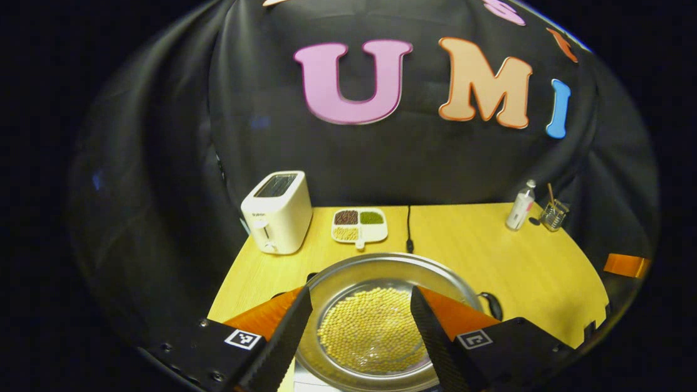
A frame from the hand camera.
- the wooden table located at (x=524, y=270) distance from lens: 319 mm
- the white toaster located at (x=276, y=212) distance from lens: 410 mm
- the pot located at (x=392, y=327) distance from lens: 260 mm
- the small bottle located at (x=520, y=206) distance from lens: 435 mm
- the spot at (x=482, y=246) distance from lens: 421 mm
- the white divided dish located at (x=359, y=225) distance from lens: 524 mm
